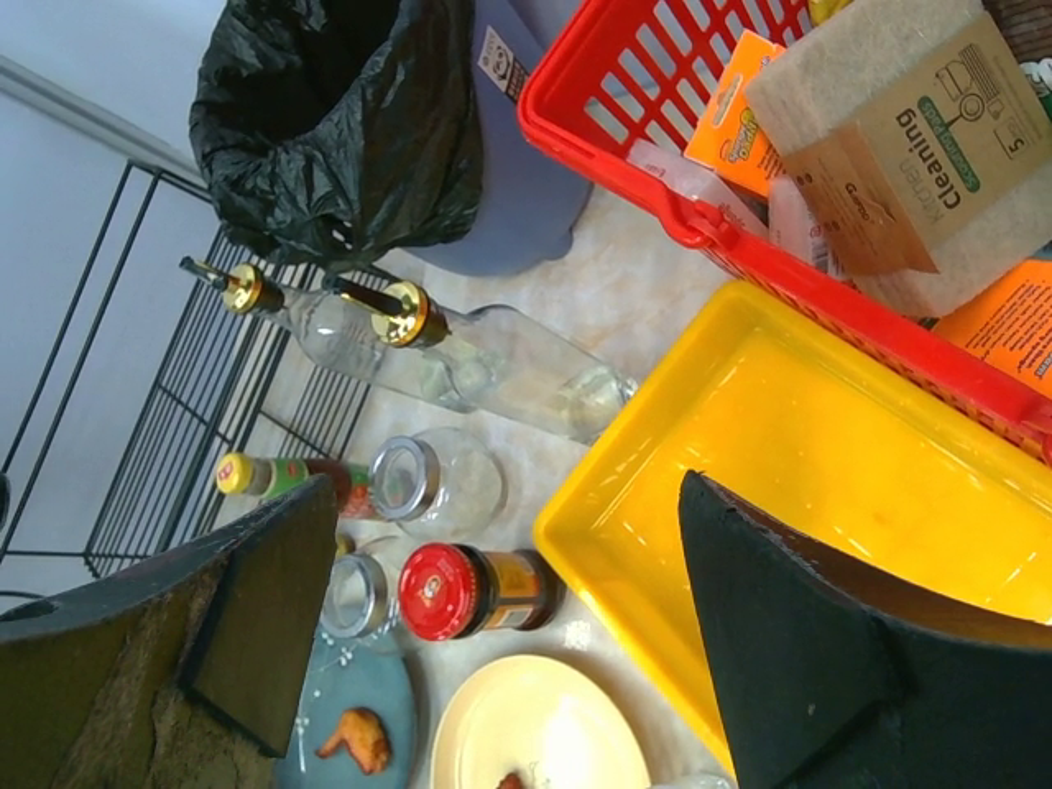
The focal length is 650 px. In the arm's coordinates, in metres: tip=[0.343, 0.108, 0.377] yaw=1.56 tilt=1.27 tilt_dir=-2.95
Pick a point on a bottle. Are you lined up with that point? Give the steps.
Bottle: pixel (510, 365)
Spot straight below the gripper: (806, 578)
Error right in the picture ≈ -0.122 m
Error up in the picture ≈ 0.119 m
Picture right, in the arm's axes = (cos(yaw), sin(yaw)) = (cos(1.56), sin(1.56)) = (0.011, 1.000)
Picture up, in the arm's axes = (-sin(yaw), cos(yaw)) = (-1.000, 0.011)
Move = error right · picture right + error up · picture up = -0.122 · (0.011, 1.000) + 0.119 · (-1.000, 0.011) = (-0.120, -0.121) m
Goal = tip + move = (0.343, 0.108) + (-0.120, -0.121) = (0.223, -0.013) m
Length of the move = √((-0.120)² + (-0.121)²) = 0.170 m
Lined up (within 0.02 m)? 0.170 ≥ 0.02, so no
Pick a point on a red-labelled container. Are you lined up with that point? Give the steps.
Red-labelled container: pixel (615, 69)
Spot straight below the gripper: (806, 578)
Error right in the picture ≈ -0.027 m
Error up in the picture ≈ 0.267 m
Picture right, in the arm's axes = (cos(yaw), sin(yaw)) = (cos(1.56), sin(1.56)) = (0.011, 1.000)
Picture up, in the arm's axes = (-sin(yaw), cos(yaw)) = (-1.000, 0.011)
Move = error right · picture right + error up · picture up = -0.027 · (0.011, 1.000) + 0.267 · (-1.000, 0.011) = (-0.267, -0.024) m
Goal = tip + move = (0.343, 0.108) + (-0.267, -0.024) = (0.076, 0.084) m
Length of the move = √((-0.267)² + (-0.024)²) = 0.268 m
Lined up (within 0.02 m)? 0.268 ≥ 0.02, so no
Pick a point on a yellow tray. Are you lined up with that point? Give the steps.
Yellow tray: pixel (761, 401)
Spot straight below the gripper: (806, 578)
Error right in the picture ≈ -0.014 m
Error up in the picture ≈ 0.127 m
Picture right, in the arm's axes = (cos(yaw), sin(yaw)) = (cos(1.56), sin(1.56)) = (0.011, 1.000)
Picture up, in the arm's axes = (-sin(yaw), cos(yaw)) = (-1.000, 0.011)
Move = error right · picture right + error up · picture up = -0.014 · (0.011, 1.000) + 0.127 · (-1.000, 0.011) = (-0.127, -0.013) m
Goal = tip + move = (0.343, 0.108) + (-0.127, -0.013) = (0.216, 0.095) m
Length of the move = √((-0.127)² + (-0.013)²) = 0.128 m
Lined up (within 0.02 m)? 0.128 ≥ 0.02, so no
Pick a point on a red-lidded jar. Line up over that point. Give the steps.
Red-lidded jar: pixel (457, 590)
Spot straight below the gripper: (806, 578)
Error right in the picture ≈ -0.198 m
Error up in the picture ≈ -0.009 m
Picture right, in the arm's axes = (cos(yaw), sin(yaw)) = (cos(1.56), sin(1.56)) = (0.011, 1.000)
Picture up, in the arm's axes = (-sin(yaw), cos(yaw)) = (-1.000, 0.011)
Move = error right · picture right + error up · picture up = -0.198 · (0.011, 1.000) + (-0.009) · (-1.000, 0.011) = (0.007, -0.198) m
Goal = tip + move = (0.343, 0.108) + (0.007, -0.198) = (0.350, -0.090) m
Length of the move = √(0.007² + (-0.198)²) = 0.198 m
Already lined up (within 0.02 m)? 0.198 ≥ 0.02, so no
